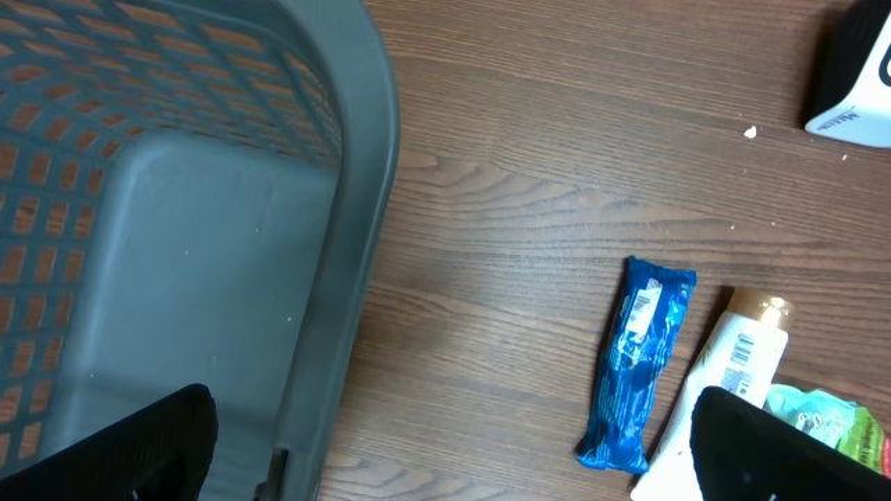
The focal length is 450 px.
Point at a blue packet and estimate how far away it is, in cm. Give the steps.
Position in the image: (648, 319)
Endpoints: (610, 468), (662, 267)
Size in the image = sqrt((662 - 610)^2 + (468 - 267)^2) = 208 px
Real size: about 17.9 cm
Distance from the camera = focal length * real size / size in the image = 450 * 17.9 / 208 = 38.7 cm
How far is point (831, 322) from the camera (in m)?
0.41
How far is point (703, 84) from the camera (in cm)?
41.3
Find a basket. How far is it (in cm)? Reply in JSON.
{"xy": [146, 98], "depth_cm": 31.7}
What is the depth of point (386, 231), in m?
0.41
